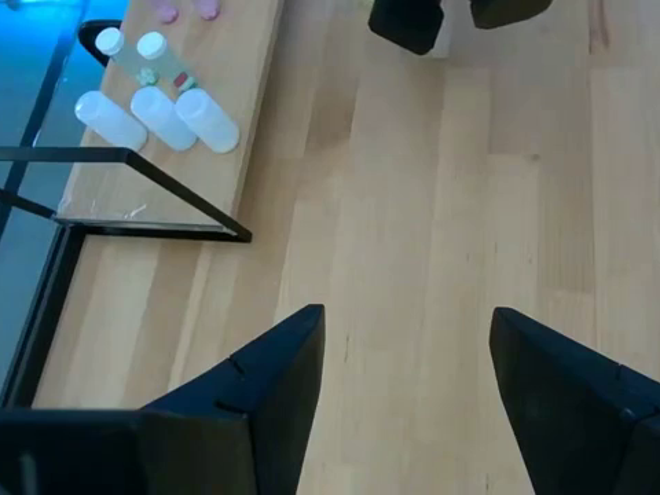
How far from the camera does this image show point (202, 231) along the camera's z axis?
1.565 feet

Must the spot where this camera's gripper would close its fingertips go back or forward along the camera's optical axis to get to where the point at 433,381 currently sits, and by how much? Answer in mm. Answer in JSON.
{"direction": "forward", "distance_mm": 262}

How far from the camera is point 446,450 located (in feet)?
1.151

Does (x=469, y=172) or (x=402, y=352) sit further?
(x=469, y=172)

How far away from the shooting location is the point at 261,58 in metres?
0.471

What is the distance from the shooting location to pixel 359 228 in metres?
0.432

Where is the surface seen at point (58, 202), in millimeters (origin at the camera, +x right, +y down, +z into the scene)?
(-283, -47, 489)

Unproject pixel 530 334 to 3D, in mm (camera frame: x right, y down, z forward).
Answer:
(38, 17, 82)

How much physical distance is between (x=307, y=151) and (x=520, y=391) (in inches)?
16.37

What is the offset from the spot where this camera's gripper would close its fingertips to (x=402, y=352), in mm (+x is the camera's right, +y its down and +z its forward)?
(44, 72, 277)

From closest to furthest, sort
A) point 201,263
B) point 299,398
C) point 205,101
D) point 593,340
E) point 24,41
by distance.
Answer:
point 299,398 → point 593,340 → point 205,101 → point 201,263 → point 24,41

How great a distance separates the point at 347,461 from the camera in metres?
0.370

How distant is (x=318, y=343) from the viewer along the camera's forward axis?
0.313 ft

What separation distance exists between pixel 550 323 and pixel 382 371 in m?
0.148

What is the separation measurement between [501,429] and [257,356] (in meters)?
0.331

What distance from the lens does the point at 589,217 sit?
37.4 cm

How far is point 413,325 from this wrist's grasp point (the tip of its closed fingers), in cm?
29.0

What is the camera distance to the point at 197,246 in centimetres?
47.5

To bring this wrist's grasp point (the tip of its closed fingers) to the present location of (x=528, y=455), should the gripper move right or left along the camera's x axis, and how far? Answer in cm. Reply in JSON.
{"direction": "right", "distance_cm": 1.8}

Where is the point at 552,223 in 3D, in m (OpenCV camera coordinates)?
(0.199, -0.022, 0.381)

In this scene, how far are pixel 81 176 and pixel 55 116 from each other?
1232mm

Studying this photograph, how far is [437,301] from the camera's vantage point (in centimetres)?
38.9

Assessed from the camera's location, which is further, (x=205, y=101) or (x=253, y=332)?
(x=253, y=332)

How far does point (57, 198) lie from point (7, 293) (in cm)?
128.9

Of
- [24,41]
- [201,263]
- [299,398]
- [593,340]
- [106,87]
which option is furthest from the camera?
[24,41]

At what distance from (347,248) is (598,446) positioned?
0.371 meters

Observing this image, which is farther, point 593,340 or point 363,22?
point 363,22
